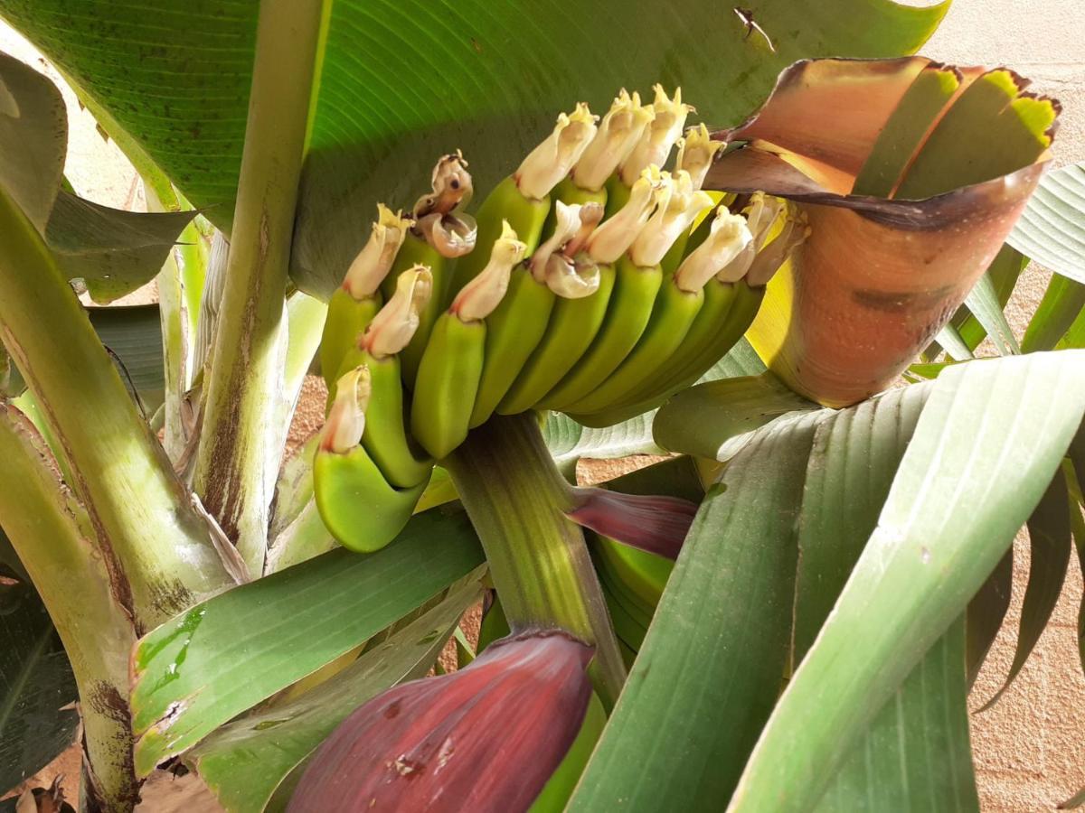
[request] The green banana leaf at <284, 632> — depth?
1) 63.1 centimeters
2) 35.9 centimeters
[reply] 1) 63.1 centimeters
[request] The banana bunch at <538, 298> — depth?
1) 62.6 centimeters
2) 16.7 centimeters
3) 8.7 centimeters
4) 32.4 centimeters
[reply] 1) 62.6 centimeters
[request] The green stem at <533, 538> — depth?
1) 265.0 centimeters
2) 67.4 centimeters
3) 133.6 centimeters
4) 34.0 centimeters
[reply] 2) 67.4 centimeters
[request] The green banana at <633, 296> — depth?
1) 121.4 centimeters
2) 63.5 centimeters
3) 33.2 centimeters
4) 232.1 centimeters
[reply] 2) 63.5 centimeters
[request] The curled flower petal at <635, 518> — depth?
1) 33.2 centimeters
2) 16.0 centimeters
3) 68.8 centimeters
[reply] 3) 68.8 centimeters
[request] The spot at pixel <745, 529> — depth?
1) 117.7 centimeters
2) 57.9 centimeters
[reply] 2) 57.9 centimeters
